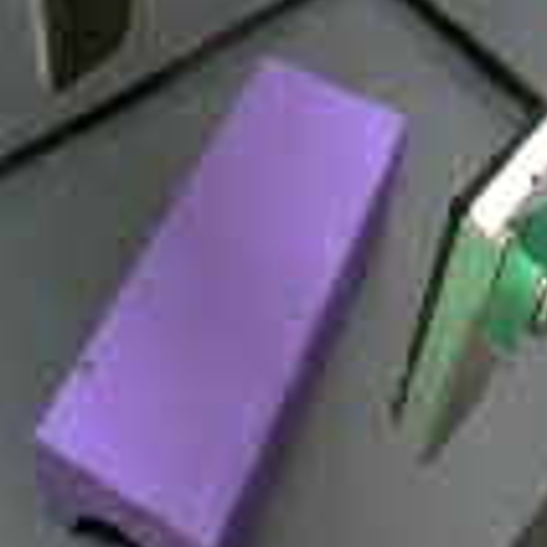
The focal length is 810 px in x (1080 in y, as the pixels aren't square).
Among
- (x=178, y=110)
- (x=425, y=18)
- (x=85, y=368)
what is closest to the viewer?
(x=85, y=368)

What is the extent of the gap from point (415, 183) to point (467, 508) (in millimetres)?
112

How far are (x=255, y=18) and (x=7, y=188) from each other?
5.08 inches

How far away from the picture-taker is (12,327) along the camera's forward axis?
0.920 ft

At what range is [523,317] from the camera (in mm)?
120

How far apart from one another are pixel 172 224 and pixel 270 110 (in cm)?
5.5

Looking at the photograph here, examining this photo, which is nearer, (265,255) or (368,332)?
(265,255)

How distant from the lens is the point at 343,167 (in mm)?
284

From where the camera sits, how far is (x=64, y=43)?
0.551 ft

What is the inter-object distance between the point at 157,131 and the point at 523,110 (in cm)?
15.8

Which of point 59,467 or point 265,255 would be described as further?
point 265,255

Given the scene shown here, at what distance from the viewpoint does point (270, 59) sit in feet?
1.017

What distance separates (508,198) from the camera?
11.6 cm

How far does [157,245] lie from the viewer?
25.8 centimetres

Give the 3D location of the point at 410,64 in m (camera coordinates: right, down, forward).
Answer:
(0.060, -0.069, 0.376)

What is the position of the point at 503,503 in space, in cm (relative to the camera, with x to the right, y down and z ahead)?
(7.3, 5.5, 26.2)

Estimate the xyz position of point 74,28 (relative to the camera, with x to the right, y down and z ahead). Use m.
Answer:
(-0.042, -0.038, 0.170)

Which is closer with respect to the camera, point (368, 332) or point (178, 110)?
point (368, 332)

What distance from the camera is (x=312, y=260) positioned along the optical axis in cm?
26.1

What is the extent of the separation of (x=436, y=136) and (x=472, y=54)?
0.146 feet

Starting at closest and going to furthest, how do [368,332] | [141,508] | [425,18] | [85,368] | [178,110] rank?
[141,508], [85,368], [368,332], [178,110], [425,18]

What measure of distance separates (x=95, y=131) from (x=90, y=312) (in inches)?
2.92

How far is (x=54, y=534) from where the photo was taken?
241 millimetres
